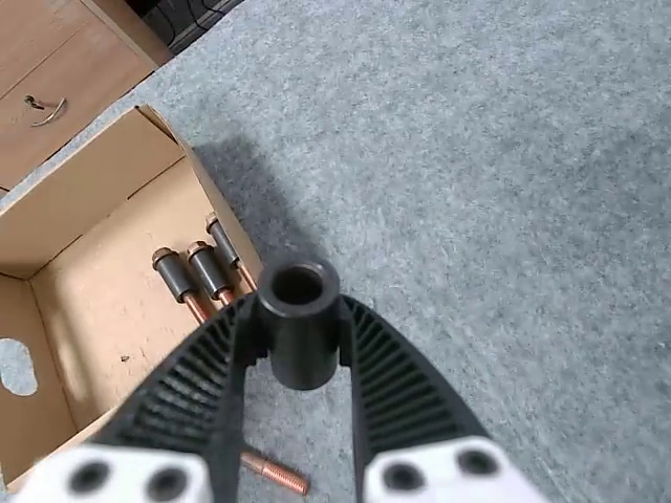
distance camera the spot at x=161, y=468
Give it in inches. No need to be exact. 3
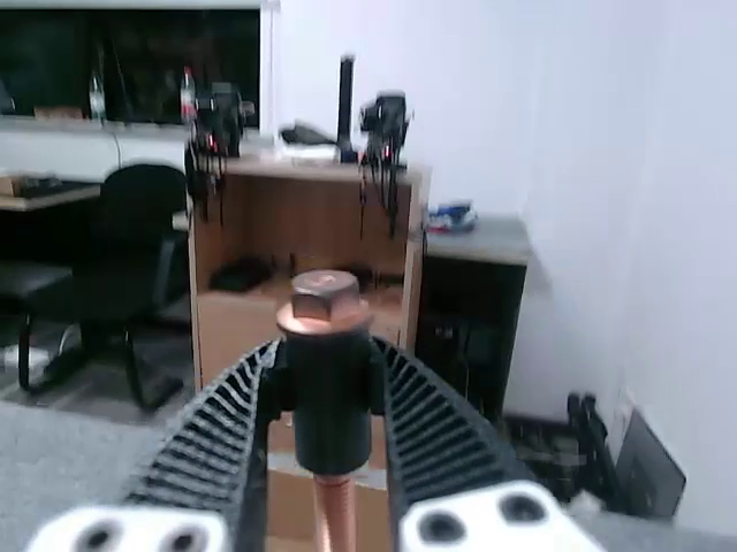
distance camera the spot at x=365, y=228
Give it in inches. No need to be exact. 51
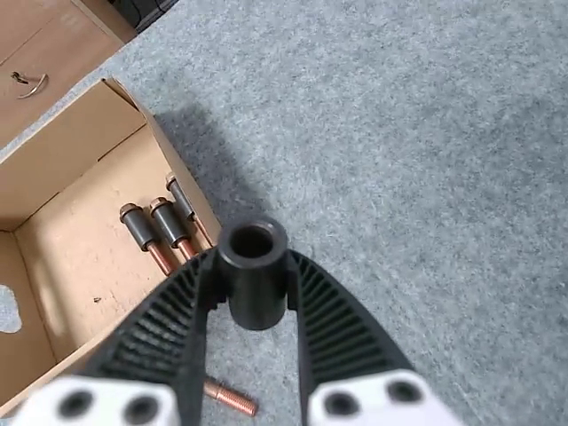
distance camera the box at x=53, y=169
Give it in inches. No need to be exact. 14
